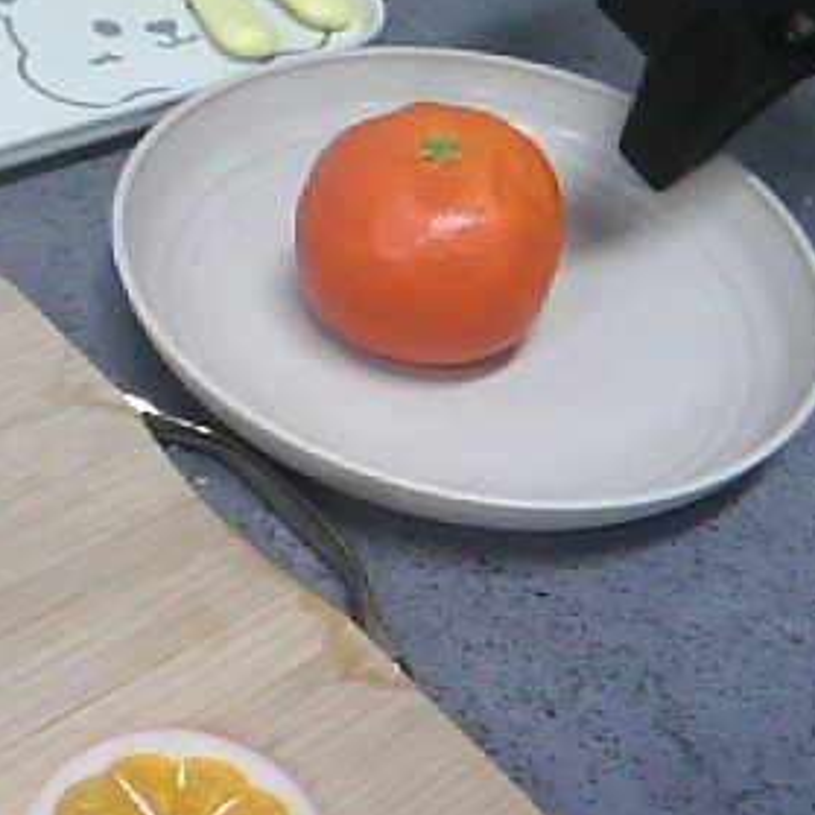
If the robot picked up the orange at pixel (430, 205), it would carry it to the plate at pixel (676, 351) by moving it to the right in the frame.
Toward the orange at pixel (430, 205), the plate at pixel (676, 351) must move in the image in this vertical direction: up.
